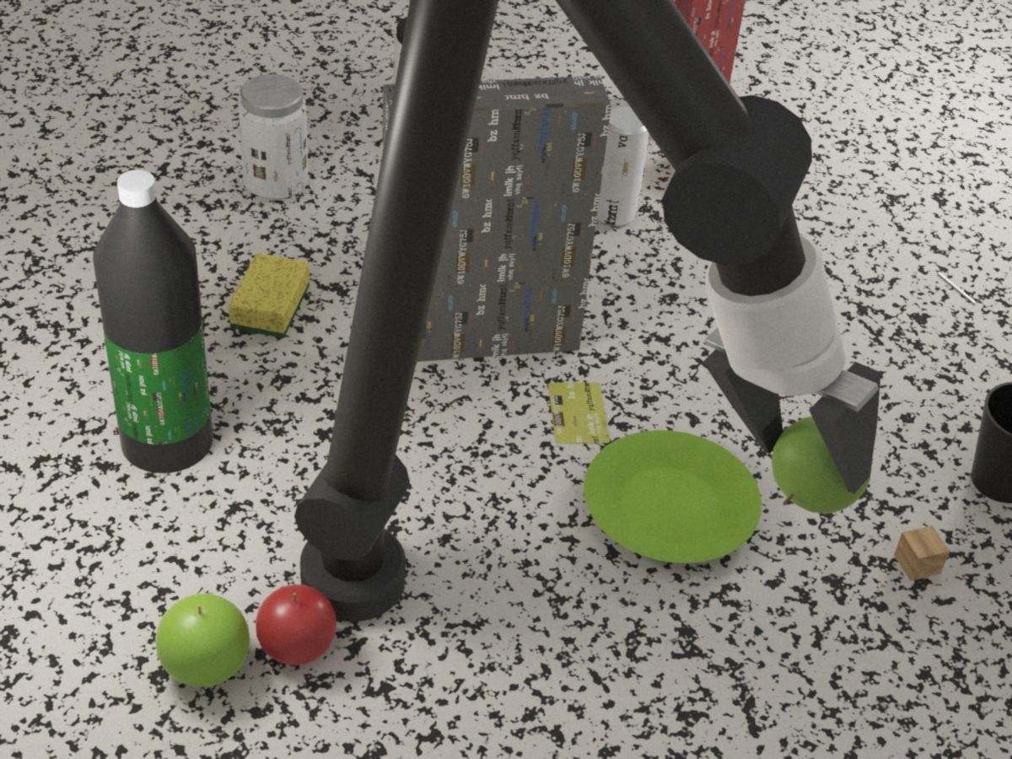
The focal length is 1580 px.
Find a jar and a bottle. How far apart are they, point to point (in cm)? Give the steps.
Jar: pixel (273, 136), depth ~ 175.0 cm
Bottle: pixel (153, 331), depth ~ 137.8 cm
Gap across the image ~ 23.3 cm
Depth gap = 175.0 - 137.8 = 37.2 cm
Distance = sqrt(gap across the image**2 + depth gap**2) = sqrt(23.3**2 + 37.2**2) = 43.9 cm
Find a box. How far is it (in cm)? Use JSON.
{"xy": [519, 220], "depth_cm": 152.8}
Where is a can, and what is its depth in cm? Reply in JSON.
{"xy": [622, 168], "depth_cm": 176.0}
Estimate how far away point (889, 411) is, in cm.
162.7
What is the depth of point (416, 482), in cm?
151.4
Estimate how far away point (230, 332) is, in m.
1.650
